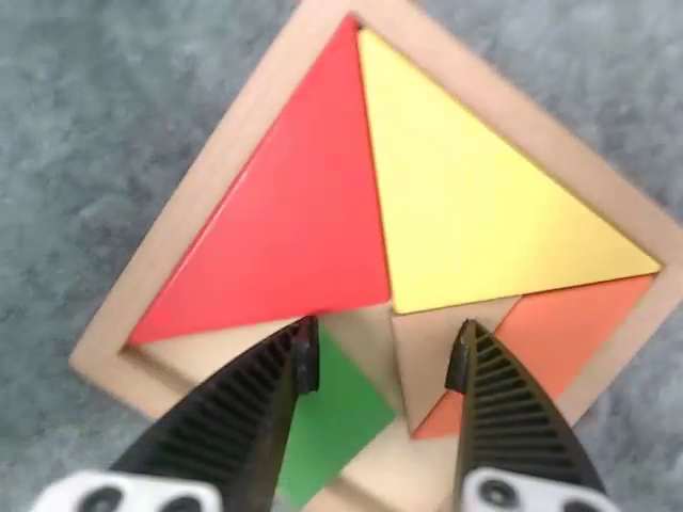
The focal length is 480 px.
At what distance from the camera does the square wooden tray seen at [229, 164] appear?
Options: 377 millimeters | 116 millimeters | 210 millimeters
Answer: 116 millimeters
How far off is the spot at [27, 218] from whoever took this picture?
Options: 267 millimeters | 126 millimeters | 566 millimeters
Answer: 126 millimeters
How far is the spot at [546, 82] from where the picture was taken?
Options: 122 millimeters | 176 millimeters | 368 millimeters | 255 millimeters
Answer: 122 millimeters
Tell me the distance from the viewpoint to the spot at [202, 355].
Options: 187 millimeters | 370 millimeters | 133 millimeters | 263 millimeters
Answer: 133 millimeters
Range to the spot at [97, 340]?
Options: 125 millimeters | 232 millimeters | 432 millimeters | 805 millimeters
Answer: 125 millimeters
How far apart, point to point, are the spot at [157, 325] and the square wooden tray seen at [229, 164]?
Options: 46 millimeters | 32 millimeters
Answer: 46 millimeters
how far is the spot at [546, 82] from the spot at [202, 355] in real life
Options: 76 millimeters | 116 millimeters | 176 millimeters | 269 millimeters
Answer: 116 millimeters
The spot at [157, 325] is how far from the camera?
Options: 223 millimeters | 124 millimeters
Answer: 124 millimeters
